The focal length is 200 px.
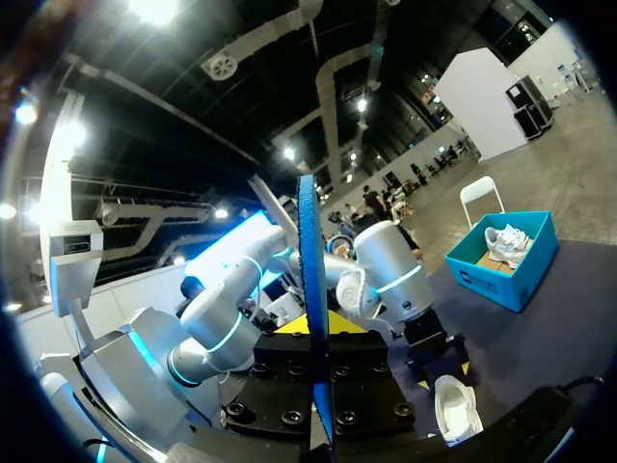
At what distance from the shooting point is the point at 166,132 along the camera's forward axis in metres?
2.982

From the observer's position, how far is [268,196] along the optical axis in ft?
19.605

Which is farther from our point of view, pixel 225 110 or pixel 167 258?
pixel 167 258

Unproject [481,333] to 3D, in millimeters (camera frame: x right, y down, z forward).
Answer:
(461, 277, 401)

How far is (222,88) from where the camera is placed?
123.04 inches

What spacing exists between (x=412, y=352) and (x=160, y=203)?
18.325 ft

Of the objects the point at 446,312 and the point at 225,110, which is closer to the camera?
the point at 446,312

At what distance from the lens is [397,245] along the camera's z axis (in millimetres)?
346

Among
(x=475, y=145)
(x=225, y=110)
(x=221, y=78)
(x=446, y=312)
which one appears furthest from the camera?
(x=475, y=145)

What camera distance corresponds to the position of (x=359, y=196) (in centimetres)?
684.7

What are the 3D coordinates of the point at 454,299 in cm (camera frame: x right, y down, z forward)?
(50.7, 23.8, 63.0)

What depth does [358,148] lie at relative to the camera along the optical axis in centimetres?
716.7

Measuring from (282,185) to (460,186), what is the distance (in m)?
5.656

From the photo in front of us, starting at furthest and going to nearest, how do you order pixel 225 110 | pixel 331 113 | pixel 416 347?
pixel 331 113 > pixel 225 110 > pixel 416 347

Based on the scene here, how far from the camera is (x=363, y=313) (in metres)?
0.329

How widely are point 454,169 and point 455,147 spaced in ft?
3.221

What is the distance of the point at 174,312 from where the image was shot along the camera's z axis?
2367mm

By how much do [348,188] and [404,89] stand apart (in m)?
4.474

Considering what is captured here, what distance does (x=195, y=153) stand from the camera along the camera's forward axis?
12.959ft

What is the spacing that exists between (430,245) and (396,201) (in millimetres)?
3423

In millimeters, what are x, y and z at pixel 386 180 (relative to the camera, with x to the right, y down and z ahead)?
(2344, -2060, 6965)

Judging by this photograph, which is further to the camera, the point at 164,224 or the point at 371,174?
the point at 371,174

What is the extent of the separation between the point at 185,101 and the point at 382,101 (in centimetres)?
634.1
